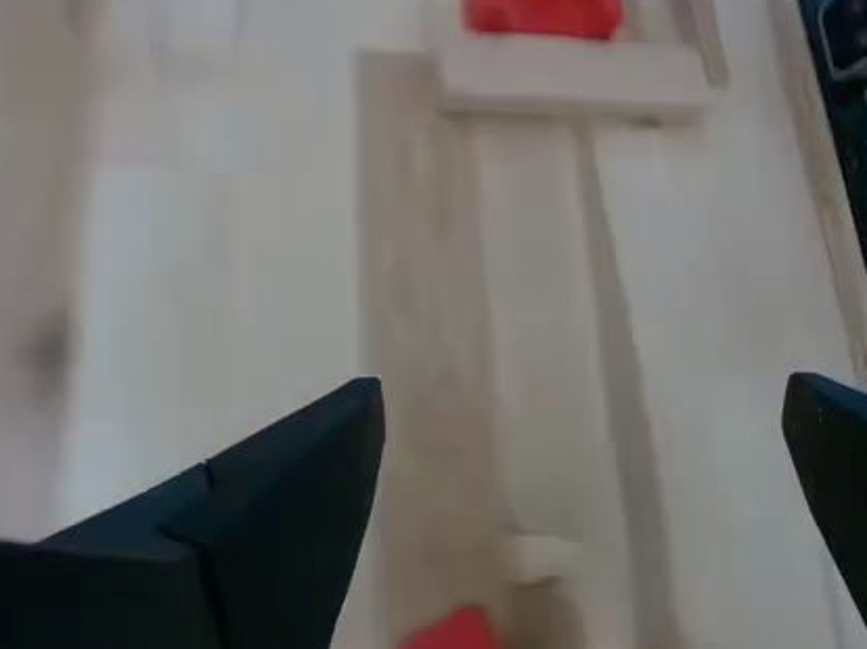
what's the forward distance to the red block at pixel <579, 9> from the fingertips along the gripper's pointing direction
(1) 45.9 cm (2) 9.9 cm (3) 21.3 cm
3
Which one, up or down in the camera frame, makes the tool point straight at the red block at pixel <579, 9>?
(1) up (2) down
1
